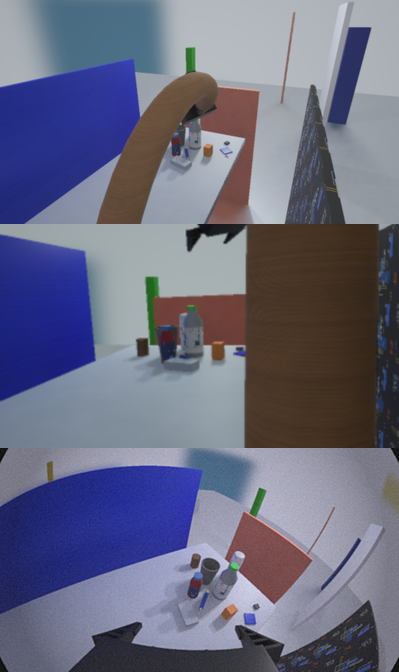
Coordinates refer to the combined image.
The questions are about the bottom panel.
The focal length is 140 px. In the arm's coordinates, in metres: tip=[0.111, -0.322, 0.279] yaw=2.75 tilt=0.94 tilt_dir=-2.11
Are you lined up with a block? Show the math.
Block: pixel (187, 613)
Spot straight below the gripper: (173, 661)
Offset right in the image ≈ 0.031 m
Offset up in the image ≈ 0.164 m
Image right, in the arm's axes = (cos(yaw), sin(yaw)) = (cos(2.75), sin(2.75)) = (-0.924, 0.382)
Image up, in the arm's axes = (-sin(yaw), cos(yaw)) = (-0.382, -0.924)
Move = offset right × image right + offset up × image up = 0.031 × (-0.924, 0.382) + 0.164 × (-0.382, -0.924) = (-0.091, -0.140) m
New position = tip + move = (0.111, -0.322) + (-0.091, -0.140) = (0.020, -0.462) m
Length of the move = √((-0.091)² + (-0.140)²) = 0.167 m
Lined up (within 0.02 m)? 0.167 ≥ 0.02, so no
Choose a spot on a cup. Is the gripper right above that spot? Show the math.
Cup: pixel (207, 573)
Spot straight below the gripper: (173, 661)
Offset right in the image ≈ 0.090 m
Offset up in the image ≈ 0.315 m
Image right, in the arm's axes = (cos(yaw), sin(yaw)) = (cos(2.75), sin(2.75)) = (-0.924, 0.382)
Image up, in the arm's axes = (-sin(yaw), cos(yaw)) = (-0.382, -0.924)
Move = offset right × image right + offset up × image up = 0.090 × (-0.924, 0.382) + 0.315 × (-0.382, -0.924) = (-0.203, -0.257) m
New position = tip + move = (0.111, -0.322) + (-0.203, -0.257) = (-0.092, -0.579) m
Length of the move = √((-0.203)² + (-0.257)²) = 0.328 m
Lined up (within 0.02 m)? 0.328 ≥ 0.02, so no
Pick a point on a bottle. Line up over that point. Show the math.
Bottle: pixel (195, 585)
Spot straight below the gripper: (173, 661)
Offset right in the image ≈ 0.045 m
Offset up in the image ≈ 0.247 m
Image right, in the arm's axes = (cos(yaw), sin(yaw)) = (cos(2.75), sin(2.75)) = (-0.924, 0.382)
Image up, in the arm's axes = (-sin(yaw), cos(yaw)) = (-0.382, -0.924)
Move = offset right × image right + offset up × image up = 0.045 × (-0.924, 0.382) + 0.247 × (-0.382, -0.924) = (-0.136, -0.211) m
New position = tip + move = (0.111, -0.322) + (-0.136, -0.211) = (-0.025, -0.533) m
Length of the move = √((-0.136)² + (-0.211)²) = 0.251 m
Lined up before the move (within 0.02 m)? 0.251 ≥ 0.02, so no
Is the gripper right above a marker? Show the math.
Marker: pixel (203, 601)
Spot straight below the gripper: (173, 661)
Offset right in the image ≈ 0.090 m
Offset up in the image ≈ 0.228 m
Image right, in the arm's axes = (cos(yaw), sin(yaw)) = (cos(2.75), sin(2.75)) = (-0.924, 0.382)
Image up, in the arm's axes = (-sin(yaw), cos(yaw)) = (-0.382, -0.924)
Move = offset right × image right + offset up × image up = 0.090 × (-0.924, 0.382) + 0.228 × (-0.382, -0.924) = (-0.170, -0.176) m
New position = tip + move = (0.111, -0.322) + (-0.170, -0.176) = (-0.059, -0.498) m
Length of the move = √((-0.170)² + (-0.176)²) = 0.245 m
Lined up (within 0.02 m)? 0.245 ≥ 0.02, so no
